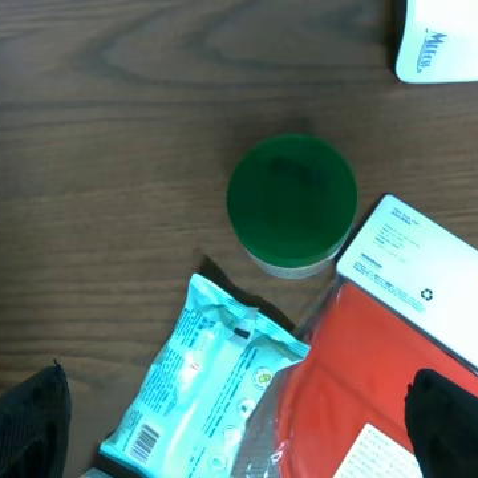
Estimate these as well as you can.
Input: If I exchange the positions of the green-lidded jar at (291,201) and the orange carded scoop at (476,325), which way does the green-lidded jar at (291,201) travel in this photo, left or right?
Output: right
Input: After a horizontal flip of the image, would the orange carded scoop at (476,325) sit on the left side of the green-lidded jar at (291,201)?
Output: yes
Input: If this image were a map with north pointing up, which of the green-lidded jar at (291,201) or the orange carded scoop at (476,325) would lie further north?
Output: the green-lidded jar
